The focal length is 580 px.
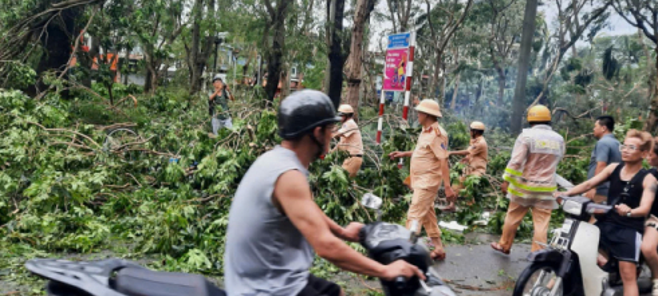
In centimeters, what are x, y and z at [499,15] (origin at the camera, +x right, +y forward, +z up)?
(912, 3076, 711)

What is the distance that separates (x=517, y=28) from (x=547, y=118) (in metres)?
30.8

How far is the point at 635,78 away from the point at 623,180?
145 feet

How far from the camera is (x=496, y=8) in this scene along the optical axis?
28481 millimetres

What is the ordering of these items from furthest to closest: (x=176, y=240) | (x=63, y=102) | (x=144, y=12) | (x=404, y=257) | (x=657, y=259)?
(x=144, y=12) > (x=63, y=102) > (x=176, y=240) > (x=657, y=259) > (x=404, y=257)

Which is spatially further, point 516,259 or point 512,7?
point 512,7

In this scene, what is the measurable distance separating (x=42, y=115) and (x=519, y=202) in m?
7.00

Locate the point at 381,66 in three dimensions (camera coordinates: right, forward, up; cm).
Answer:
(276, 3059, 432)

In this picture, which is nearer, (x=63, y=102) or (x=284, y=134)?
(x=284, y=134)

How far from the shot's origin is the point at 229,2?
78.8ft

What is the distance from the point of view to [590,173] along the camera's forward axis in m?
7.15

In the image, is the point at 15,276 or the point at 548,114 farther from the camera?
the point at 548,114

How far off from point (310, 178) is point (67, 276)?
16.1 feet

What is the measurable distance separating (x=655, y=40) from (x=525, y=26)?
640 centimetres

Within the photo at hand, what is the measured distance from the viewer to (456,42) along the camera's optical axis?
3435cm

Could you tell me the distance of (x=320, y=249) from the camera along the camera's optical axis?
7.11ft

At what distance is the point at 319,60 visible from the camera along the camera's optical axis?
89.4 feet

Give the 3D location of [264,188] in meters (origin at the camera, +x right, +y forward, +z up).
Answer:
(-0.24, 2.22, -0.15)

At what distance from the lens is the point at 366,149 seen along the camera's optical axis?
9003 millimetres

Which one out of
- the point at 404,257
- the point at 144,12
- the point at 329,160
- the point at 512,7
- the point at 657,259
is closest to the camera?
the point at 404,257

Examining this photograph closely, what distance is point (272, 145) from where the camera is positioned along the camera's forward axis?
7606 mm

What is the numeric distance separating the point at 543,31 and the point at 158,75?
76.4ft

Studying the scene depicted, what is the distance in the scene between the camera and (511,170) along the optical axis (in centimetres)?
608
